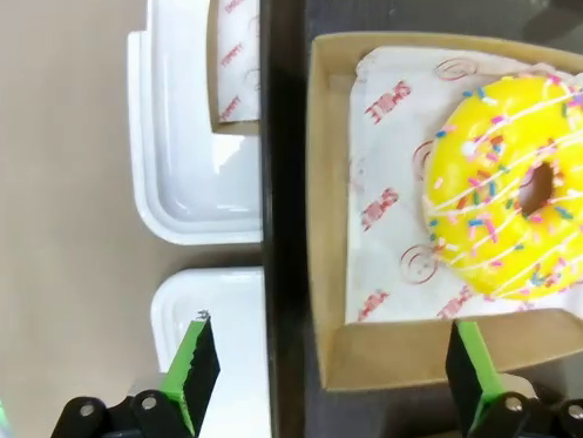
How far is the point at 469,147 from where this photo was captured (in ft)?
0.466

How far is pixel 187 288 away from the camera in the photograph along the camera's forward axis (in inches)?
14.63

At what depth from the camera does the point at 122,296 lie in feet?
1.279

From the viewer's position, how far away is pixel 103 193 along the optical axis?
1.199 ft

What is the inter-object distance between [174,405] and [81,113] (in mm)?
331

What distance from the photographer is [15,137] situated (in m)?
0.346

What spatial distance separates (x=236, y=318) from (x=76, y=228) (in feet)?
0.582

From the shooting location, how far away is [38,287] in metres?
0.381

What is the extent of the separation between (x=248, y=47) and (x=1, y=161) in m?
0.265

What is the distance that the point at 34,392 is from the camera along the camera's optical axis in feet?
1.343

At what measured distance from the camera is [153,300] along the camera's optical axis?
36.7 centimetres

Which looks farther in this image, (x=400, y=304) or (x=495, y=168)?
(x=400, y=304)

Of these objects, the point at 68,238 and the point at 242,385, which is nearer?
the point at 68,238

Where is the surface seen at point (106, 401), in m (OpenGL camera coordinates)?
(-0.211, -0.203, -0.417)

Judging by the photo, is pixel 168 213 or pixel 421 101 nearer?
pixel 421 101

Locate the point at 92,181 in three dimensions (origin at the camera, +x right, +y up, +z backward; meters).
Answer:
(-0.185, 0.035, -0.362)

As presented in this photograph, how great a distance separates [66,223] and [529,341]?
1.271ft

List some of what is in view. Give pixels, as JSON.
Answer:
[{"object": "yellow sprinkled donut", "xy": [523, 204]}, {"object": "cardboard box", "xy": [401, 354]}]
